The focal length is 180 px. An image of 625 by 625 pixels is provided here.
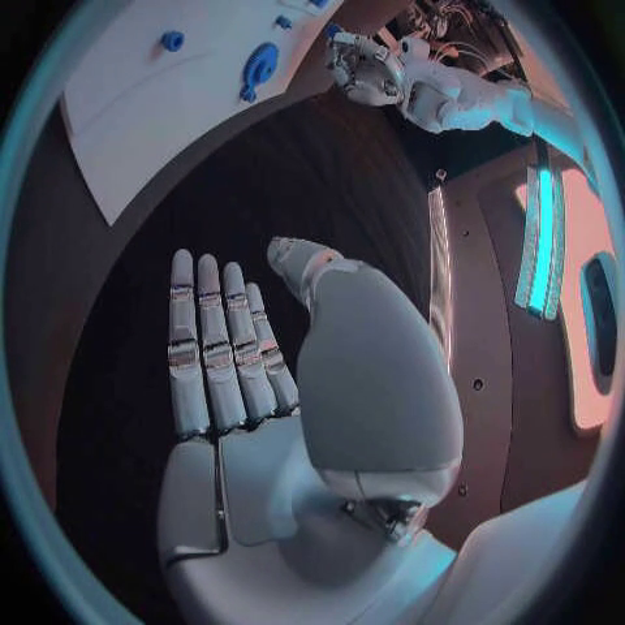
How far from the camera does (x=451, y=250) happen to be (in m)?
1.459

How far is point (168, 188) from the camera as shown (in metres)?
0.183

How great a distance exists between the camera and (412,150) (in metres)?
1.654

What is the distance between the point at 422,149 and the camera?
1.588 meters

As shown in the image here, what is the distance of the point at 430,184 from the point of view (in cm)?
181.7

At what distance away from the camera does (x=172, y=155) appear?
14.3 cm

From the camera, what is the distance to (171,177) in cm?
17.5
